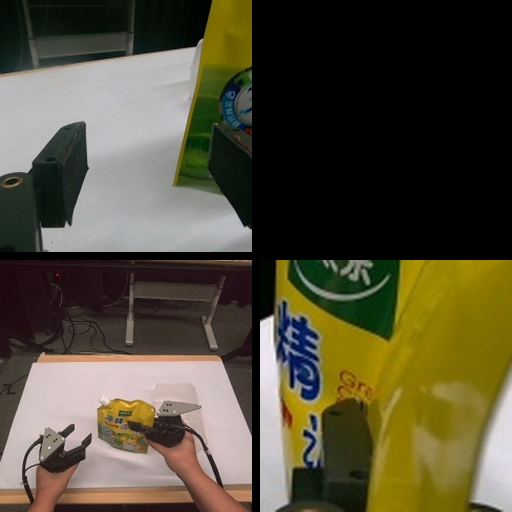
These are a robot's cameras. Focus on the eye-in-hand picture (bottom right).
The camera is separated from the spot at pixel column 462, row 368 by 5.6 cm.
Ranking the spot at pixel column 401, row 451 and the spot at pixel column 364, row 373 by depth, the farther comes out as the spot at pixel column 364, row 373.
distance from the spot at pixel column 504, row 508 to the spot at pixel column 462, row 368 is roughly 24.8 cm
